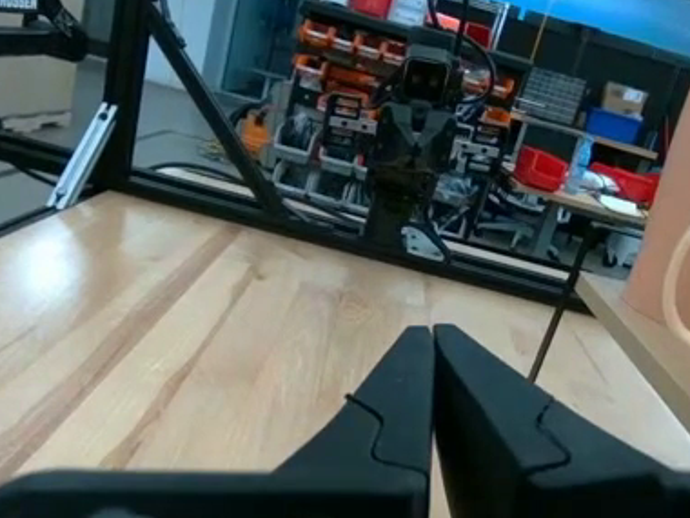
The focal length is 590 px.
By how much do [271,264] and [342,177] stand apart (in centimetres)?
178.0

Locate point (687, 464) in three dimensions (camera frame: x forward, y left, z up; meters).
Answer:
(0.473, -0.284, -0.170)

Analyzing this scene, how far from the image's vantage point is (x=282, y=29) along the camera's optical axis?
5053 millimetres

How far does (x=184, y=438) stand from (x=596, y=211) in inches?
87.77

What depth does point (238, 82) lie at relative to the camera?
5216 mm

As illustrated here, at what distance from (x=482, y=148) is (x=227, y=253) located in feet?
0.983

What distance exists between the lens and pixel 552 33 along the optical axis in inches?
177.54

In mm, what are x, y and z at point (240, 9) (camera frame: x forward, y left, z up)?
(5067, 903, 2158)

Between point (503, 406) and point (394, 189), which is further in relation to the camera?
point (394, 189)

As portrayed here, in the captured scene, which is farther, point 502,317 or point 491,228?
point 491,228

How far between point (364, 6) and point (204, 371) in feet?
7.145

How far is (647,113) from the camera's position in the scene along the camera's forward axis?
447.4 cm

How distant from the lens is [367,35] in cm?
228.7

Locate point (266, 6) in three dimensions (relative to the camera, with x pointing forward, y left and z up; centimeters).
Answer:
(502.7, 67.9, 217.5)

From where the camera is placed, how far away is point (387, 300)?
0.642 metres

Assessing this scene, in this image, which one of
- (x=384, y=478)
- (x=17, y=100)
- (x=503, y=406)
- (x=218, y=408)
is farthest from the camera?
(x=17, y=100)

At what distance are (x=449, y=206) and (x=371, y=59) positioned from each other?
0.658 metres

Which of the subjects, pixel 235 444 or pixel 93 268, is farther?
pixel 93 268

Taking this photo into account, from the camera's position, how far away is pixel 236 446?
368mm

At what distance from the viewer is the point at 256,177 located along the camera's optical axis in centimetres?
74.6

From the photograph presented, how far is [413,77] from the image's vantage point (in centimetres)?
59.8

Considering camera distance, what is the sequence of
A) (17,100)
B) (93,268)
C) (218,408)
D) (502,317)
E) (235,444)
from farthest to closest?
(17,100) > (502,317) > (93,268) > (218,408) > (235,444)

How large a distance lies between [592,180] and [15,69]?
3.631 m
